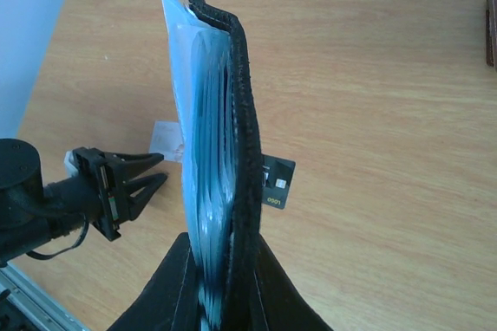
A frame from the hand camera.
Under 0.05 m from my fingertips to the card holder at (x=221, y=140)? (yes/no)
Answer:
yes
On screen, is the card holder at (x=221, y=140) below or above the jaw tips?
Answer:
above
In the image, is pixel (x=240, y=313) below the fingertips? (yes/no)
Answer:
yes
